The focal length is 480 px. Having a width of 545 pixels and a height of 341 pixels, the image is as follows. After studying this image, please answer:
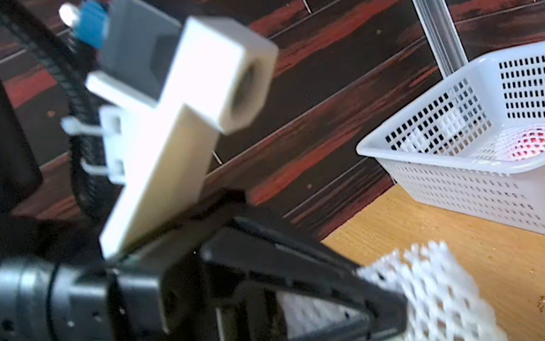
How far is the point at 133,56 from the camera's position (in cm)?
18.6

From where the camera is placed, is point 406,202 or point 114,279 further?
point 406,202

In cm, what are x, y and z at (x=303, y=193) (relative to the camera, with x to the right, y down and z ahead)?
(5.6, 3.6, 81.3)

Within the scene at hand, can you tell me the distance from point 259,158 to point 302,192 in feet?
0.28

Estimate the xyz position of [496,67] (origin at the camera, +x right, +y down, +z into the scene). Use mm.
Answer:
(329, -147, 659)

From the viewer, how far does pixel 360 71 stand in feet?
2.67

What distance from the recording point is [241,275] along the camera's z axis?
0.599 ft

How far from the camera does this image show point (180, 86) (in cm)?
17.9

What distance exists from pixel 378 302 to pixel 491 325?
4.8 centimetres

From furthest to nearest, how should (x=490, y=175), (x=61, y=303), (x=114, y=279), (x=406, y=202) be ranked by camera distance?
1. (x=406, y=202)
2. (x=490, y=175)
3. (x=61, y=303)
4. (x=114, y=279)

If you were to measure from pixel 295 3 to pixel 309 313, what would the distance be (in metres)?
0.66

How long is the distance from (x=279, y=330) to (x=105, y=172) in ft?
0.29

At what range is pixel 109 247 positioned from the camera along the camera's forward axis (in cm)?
19.7

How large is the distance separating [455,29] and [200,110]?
734 millimetres

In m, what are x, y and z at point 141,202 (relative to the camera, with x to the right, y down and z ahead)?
(-0.043, 0.012, 0.193)

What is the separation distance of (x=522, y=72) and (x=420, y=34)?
25.4 centimetres

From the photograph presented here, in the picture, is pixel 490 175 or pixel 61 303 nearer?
pixel 61 303

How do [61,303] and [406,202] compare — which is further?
[406,202]

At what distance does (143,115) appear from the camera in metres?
0.19

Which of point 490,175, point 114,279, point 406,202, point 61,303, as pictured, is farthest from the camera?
point 406,202

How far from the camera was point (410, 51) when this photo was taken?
83.2 cm

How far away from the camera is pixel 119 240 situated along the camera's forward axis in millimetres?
196

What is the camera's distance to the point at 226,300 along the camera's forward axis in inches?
7.22
